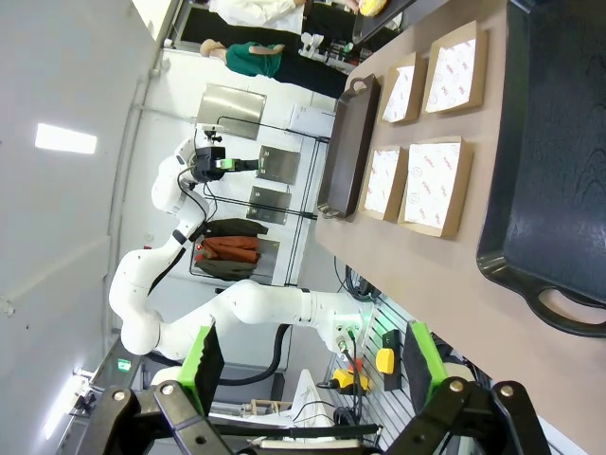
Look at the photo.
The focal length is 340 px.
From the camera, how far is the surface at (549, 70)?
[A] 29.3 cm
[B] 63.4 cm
A
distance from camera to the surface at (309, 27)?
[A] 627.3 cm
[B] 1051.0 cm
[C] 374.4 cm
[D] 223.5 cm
D
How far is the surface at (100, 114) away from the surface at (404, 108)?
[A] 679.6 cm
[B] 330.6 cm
B
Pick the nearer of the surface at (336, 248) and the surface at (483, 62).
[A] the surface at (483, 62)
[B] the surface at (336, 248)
A
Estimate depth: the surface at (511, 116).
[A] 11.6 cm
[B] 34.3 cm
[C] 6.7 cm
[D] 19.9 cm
B
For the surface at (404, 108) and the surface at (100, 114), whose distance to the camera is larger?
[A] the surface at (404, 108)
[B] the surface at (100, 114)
B
